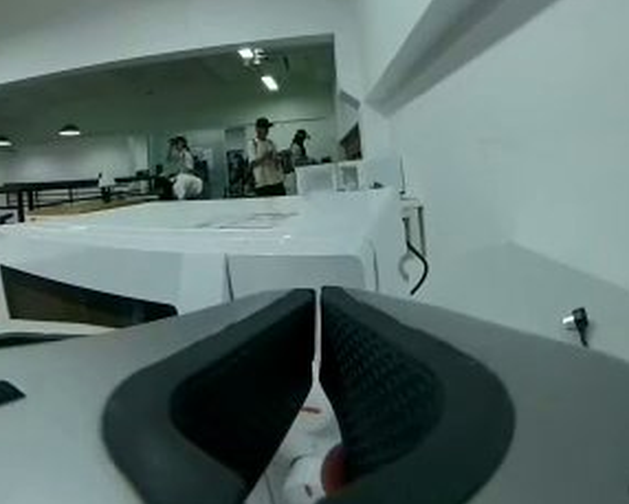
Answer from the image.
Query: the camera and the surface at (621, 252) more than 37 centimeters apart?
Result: yes
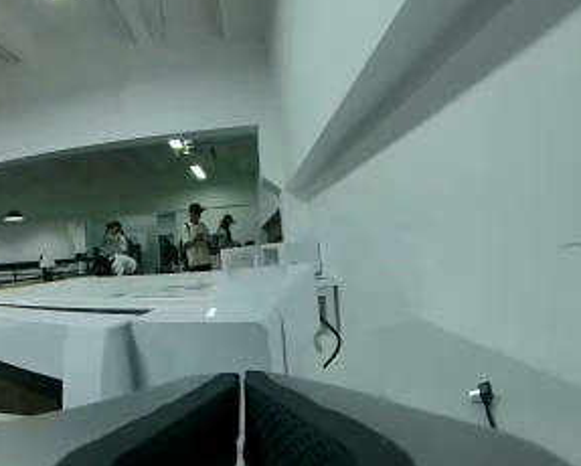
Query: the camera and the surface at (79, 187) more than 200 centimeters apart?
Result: yes
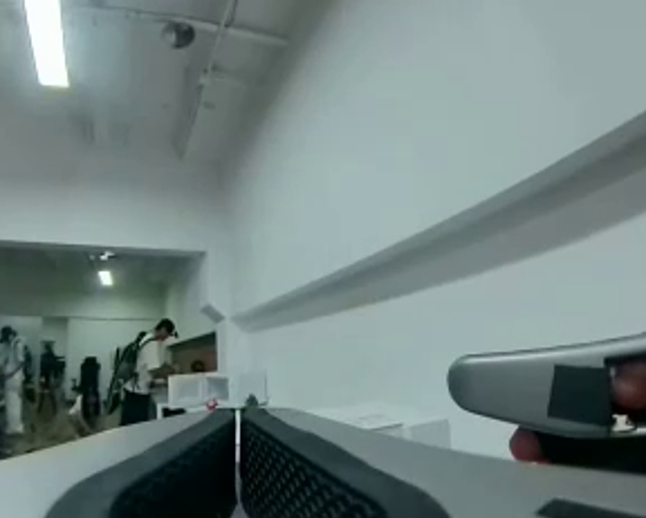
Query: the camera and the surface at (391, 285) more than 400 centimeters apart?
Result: no
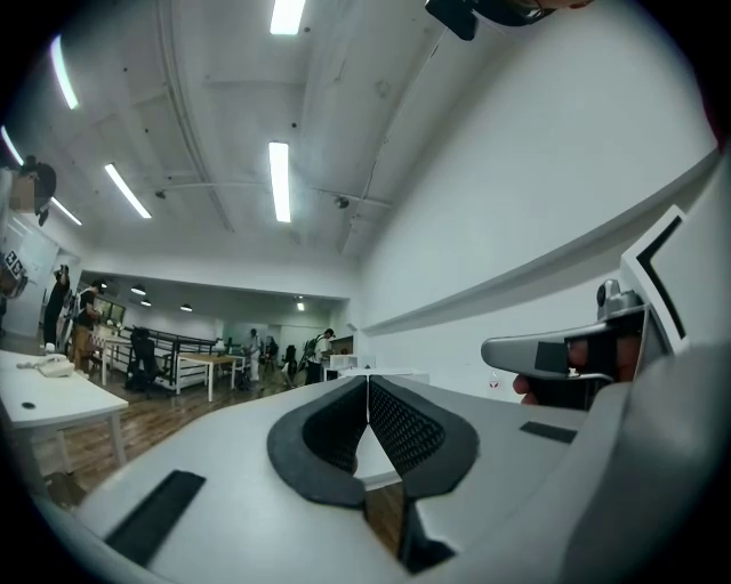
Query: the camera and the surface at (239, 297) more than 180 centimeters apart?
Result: yes
